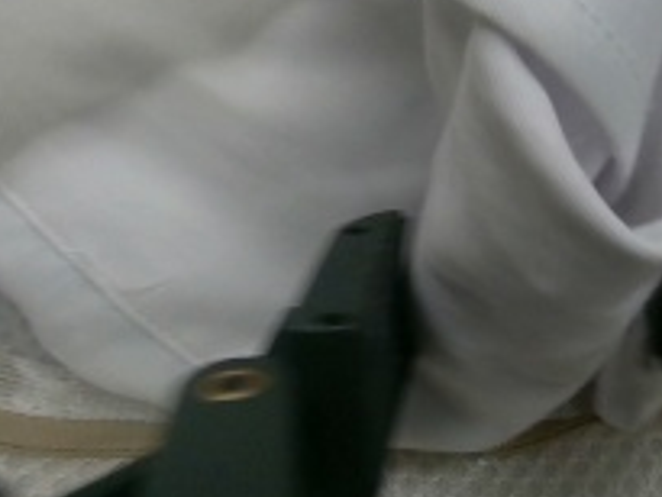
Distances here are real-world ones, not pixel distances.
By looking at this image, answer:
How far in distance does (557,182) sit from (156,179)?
8.2 cm

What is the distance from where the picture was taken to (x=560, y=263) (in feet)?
0.241

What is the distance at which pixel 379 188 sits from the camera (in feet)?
0.398

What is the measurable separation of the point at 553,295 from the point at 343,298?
24mm

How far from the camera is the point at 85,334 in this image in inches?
4.71

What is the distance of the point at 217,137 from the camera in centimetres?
12.9

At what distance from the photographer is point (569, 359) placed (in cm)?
8.6

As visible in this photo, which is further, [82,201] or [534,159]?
[82,201]

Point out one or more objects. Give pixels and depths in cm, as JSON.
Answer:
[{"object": "white cloth", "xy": [269, 91], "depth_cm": 12.6}]

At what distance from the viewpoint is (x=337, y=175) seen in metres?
0.123

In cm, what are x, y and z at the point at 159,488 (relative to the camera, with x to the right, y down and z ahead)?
(-1.3, 1.8, 5.7)

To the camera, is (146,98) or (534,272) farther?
(146,98)

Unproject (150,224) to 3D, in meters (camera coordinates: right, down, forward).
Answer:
(-0.030, -0.004, 0.126)

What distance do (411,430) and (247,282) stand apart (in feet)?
0.123

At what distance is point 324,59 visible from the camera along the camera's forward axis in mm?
123

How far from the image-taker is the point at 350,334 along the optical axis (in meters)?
0.072

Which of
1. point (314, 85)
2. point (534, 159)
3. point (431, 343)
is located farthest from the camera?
point (314, 85)
